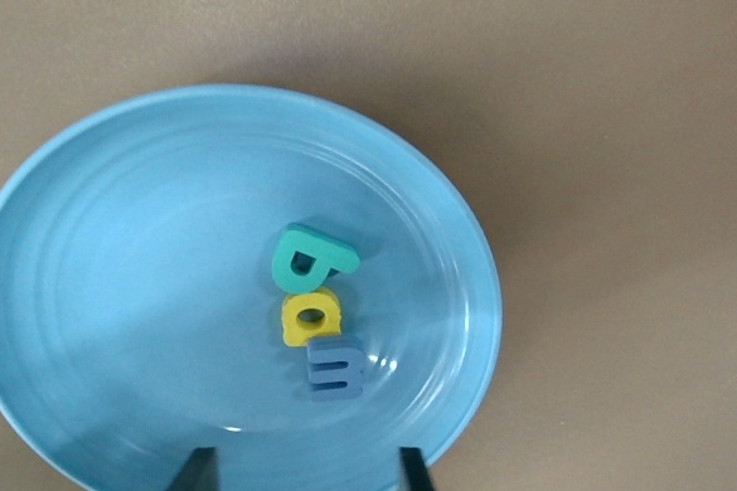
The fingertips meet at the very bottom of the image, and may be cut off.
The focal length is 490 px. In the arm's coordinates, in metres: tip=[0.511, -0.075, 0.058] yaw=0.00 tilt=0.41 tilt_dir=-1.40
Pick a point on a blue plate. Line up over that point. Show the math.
Blue plate: pixel (120, 292)
Going straight down, the gripper lands at: (304, 377)
Gap right in the picture: about -0.071 m
Gap up in the picture: about 0.040 m
Picture right, in the arm's axes = (cos(yaw), sin(yaw)) = (cos(0.00), sin(0.00)) = (1.000, 0.000)
Picture up, in the arm's axes = (-sin(yaw), cos(yaw)) = (0.000, 1.000)
Move = gap right * picture right + gap up * picture up = -0.071 * (1.000, 0.000) + 0.040 * (0.000, 1.000) = (-0.071, 0.040) m
Goal = tip + move = (0.511, -0.075) + (-0.071, 0.040) = (0.440, -0.035) m
Length of the move = sqrt((-0.071)^2 + 0.040^2) = 0.081 m
Lined up before moving (within 0.02 m)? 0.081 >= 0.02, so no
